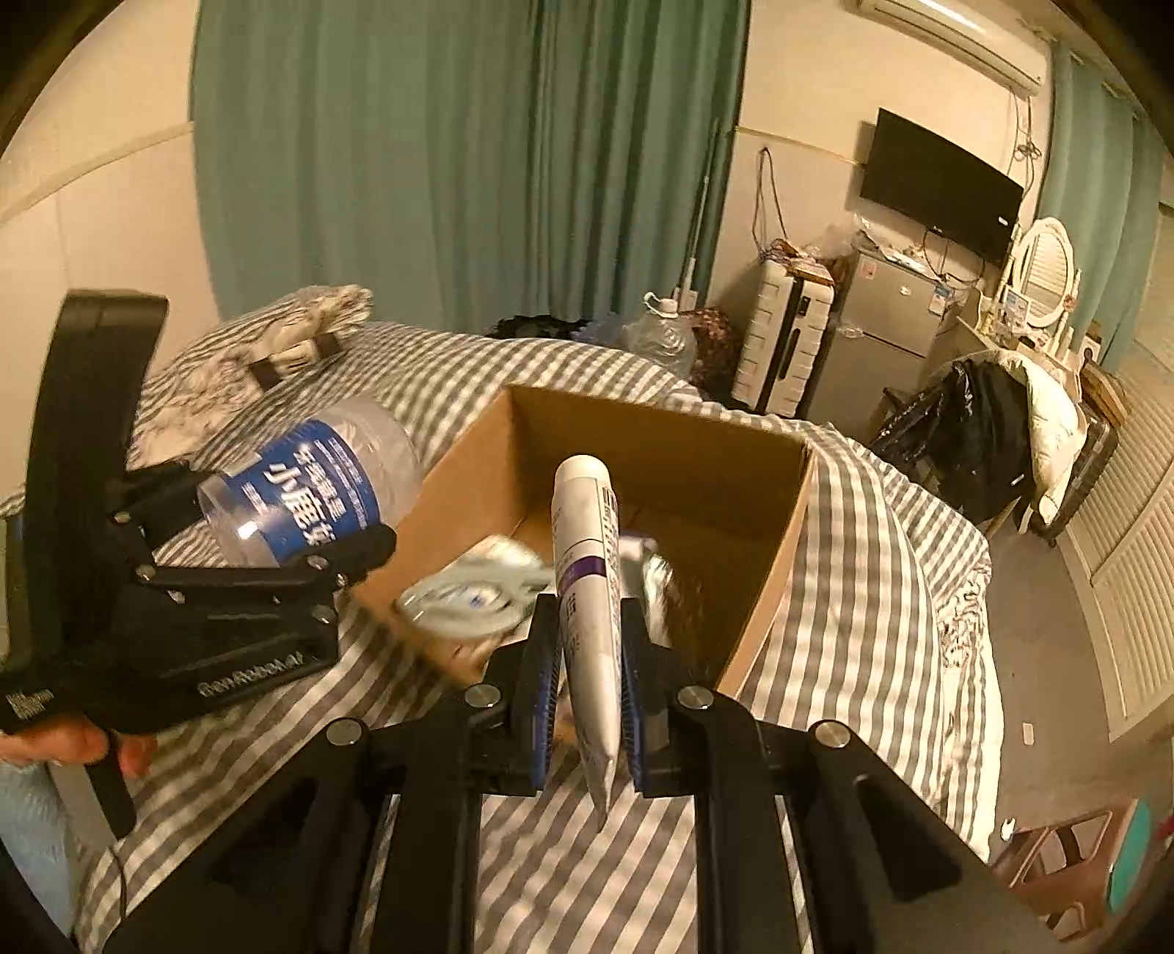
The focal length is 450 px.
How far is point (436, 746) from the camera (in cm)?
6.2
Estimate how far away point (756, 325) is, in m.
1.477
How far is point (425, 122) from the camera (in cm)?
102.5
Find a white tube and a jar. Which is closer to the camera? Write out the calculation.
White tube: pixel (588, 588), depth: about 10.9 cm
Jar: pixel (316, 492), depth: about 13.7 cm
Comparison: 10.9 < 13.7
Closer: white tube
